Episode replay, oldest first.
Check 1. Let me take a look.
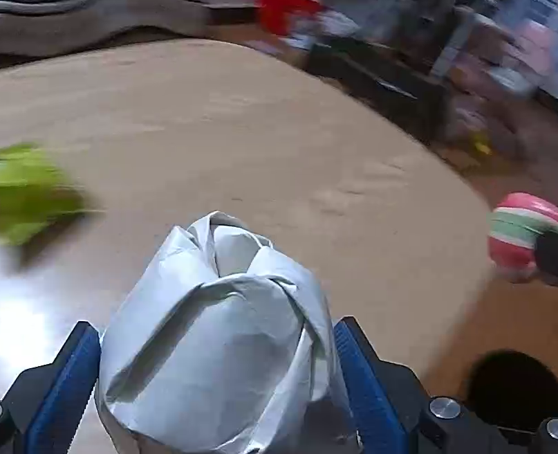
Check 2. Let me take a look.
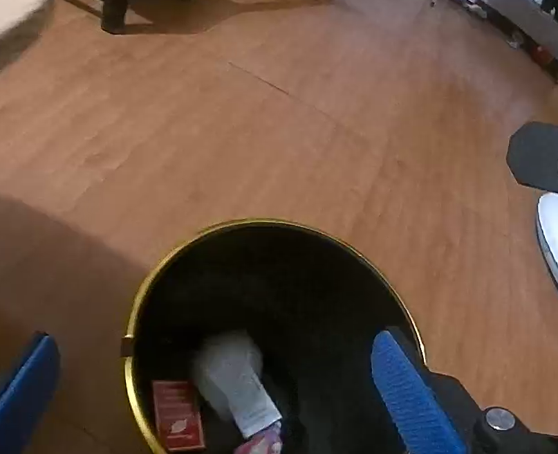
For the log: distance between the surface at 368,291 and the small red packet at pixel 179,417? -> about 10.2 in
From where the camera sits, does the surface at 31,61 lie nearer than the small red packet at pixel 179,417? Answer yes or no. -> no
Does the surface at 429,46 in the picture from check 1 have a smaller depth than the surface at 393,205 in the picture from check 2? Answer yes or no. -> no
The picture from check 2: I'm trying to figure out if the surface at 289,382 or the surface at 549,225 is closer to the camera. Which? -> the surface at 289,382
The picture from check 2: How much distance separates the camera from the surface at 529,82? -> about 78.7 in
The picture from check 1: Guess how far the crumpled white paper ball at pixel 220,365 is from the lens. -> about 3.2 in
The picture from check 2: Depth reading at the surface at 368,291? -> about 15.0 in
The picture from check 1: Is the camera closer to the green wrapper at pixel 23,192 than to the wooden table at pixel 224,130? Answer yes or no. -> yes
